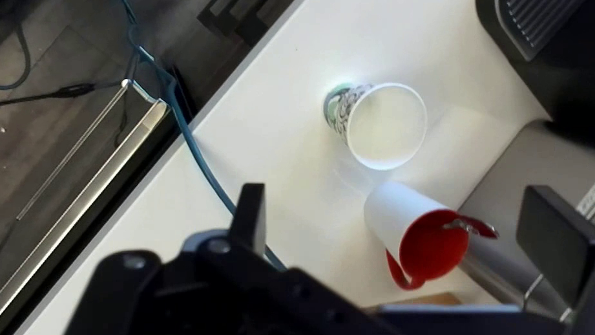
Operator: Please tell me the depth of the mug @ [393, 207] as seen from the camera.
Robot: ~56.1 cm
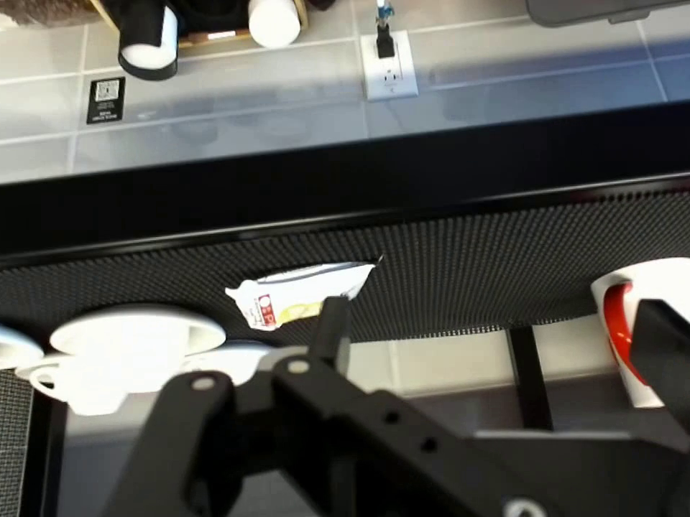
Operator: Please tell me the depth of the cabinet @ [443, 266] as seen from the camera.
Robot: ~36.6 cm
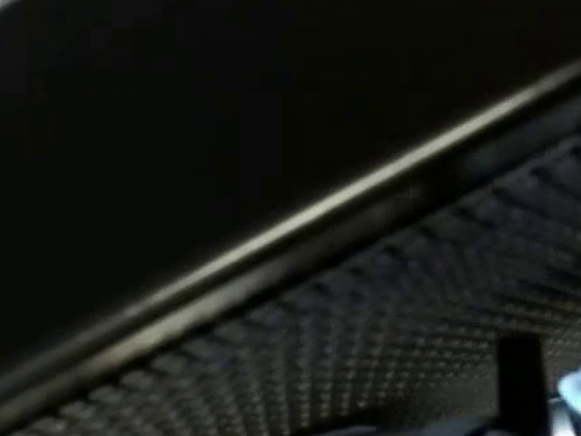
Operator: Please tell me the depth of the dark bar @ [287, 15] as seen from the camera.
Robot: ~11.3 cm
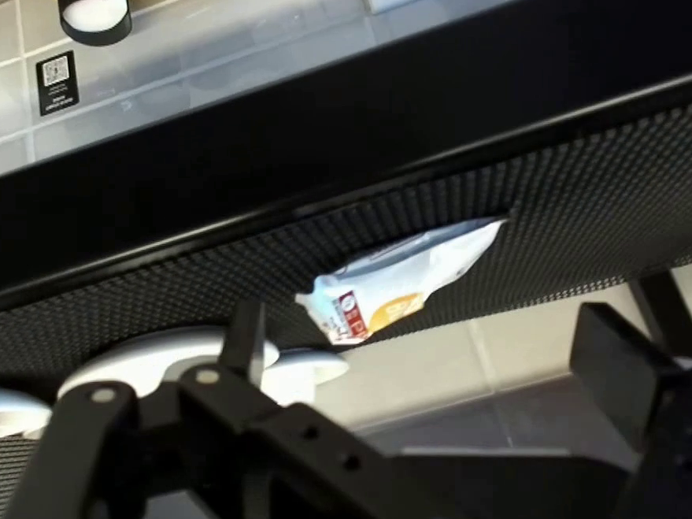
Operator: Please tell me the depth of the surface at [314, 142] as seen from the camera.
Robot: ~19.2 cm
